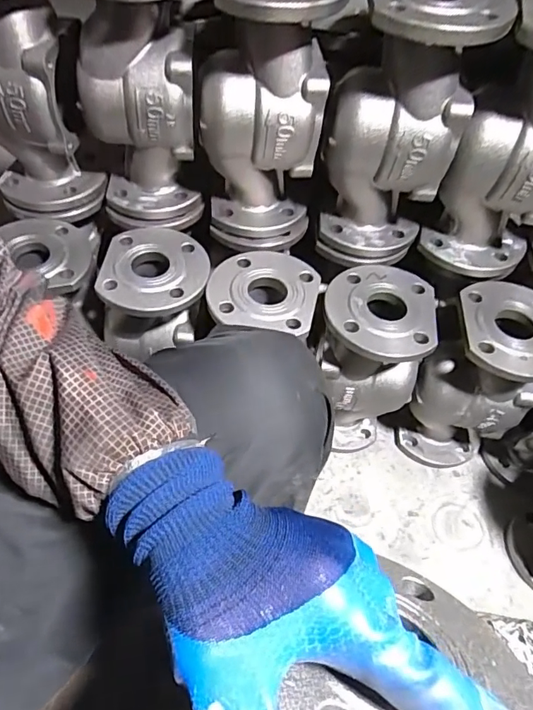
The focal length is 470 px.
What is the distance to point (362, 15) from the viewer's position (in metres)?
0.616

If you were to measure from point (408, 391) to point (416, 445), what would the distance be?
15.3cm

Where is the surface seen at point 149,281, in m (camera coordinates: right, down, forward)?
(-0.153, -0.095, 0.620)

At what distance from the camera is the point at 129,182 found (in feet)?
2.328

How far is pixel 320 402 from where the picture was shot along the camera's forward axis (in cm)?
29.5

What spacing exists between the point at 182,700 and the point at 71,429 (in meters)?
0.525

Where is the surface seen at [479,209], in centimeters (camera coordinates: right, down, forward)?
(26.8, -18.1, 64.3)

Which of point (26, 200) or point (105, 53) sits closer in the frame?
point (105, 53)

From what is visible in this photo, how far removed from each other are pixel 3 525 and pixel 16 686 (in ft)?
0.425

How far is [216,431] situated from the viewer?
27.6cm

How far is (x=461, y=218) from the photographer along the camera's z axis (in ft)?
2.164

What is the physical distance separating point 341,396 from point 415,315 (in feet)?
0.495

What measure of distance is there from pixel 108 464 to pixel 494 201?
22.92 inches

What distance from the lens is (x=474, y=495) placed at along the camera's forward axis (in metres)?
0.783

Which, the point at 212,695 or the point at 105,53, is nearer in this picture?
the point at 212,695

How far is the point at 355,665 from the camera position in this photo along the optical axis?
0.579 ft

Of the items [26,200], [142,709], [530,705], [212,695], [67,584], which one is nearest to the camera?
[212,695]

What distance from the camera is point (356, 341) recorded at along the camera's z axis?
60.4cm

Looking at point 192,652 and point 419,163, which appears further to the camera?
point 419,163

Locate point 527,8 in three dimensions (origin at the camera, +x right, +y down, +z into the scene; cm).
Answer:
(25.7, -34.1, 52.4)

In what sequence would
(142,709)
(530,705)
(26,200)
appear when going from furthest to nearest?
(26,200), (142,709), (530,705)

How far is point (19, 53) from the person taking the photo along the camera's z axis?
1.766 ft

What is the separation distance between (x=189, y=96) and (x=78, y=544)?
1.708ft
